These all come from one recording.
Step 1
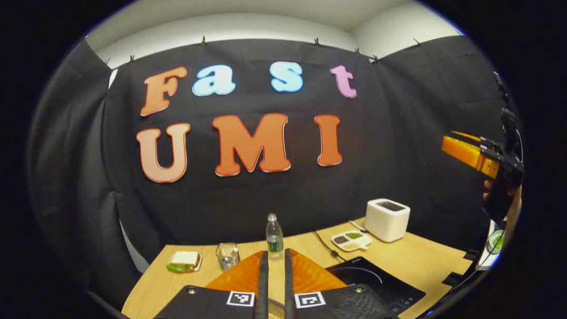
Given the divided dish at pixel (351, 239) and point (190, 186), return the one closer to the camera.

divided dish at pixel (351, 239)

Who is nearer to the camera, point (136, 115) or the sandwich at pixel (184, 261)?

sandwich at pixel (184, 261)

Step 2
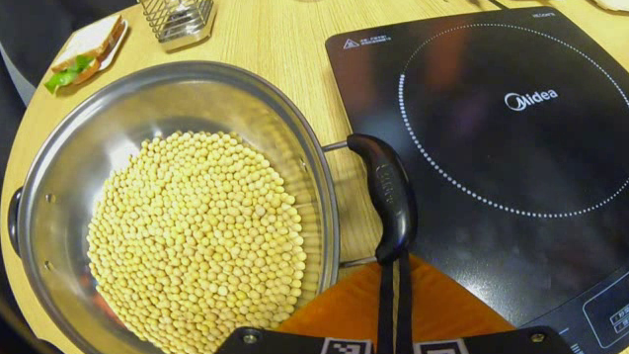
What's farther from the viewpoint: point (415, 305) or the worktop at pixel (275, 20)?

worktop at pixel (275, 20)

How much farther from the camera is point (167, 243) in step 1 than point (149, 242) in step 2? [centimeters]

49.3

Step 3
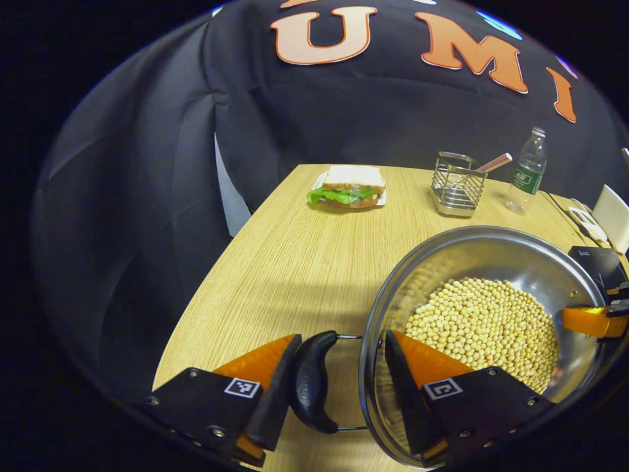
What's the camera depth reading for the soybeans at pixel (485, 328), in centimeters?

13.6

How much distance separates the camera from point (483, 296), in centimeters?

16.4

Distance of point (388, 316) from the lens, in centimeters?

13.3

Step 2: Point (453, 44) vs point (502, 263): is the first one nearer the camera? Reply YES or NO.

NO

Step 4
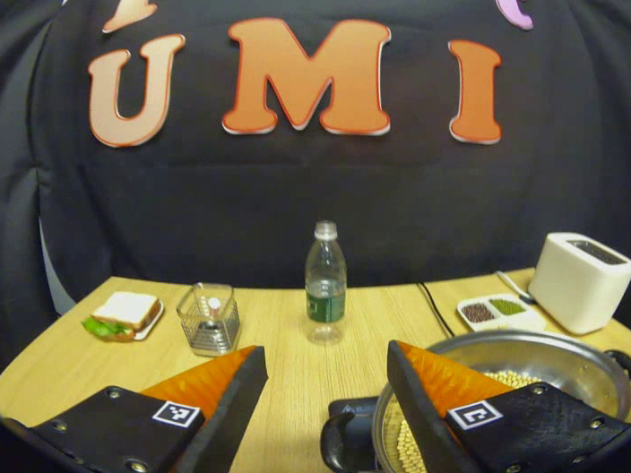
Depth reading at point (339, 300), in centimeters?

40.8

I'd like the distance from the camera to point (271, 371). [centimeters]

37.1

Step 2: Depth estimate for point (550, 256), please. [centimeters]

13.3

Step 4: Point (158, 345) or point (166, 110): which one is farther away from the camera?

point (166, 110)

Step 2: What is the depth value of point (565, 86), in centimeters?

17.4

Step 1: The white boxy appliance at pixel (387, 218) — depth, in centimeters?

54.4

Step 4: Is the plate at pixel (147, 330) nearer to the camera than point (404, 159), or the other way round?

plate at pixel (147, 330)

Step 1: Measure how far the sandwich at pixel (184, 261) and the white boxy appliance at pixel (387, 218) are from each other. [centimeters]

81.4

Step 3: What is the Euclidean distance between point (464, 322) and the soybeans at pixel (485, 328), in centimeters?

2.8

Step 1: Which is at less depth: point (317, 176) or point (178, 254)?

point (178, 254)

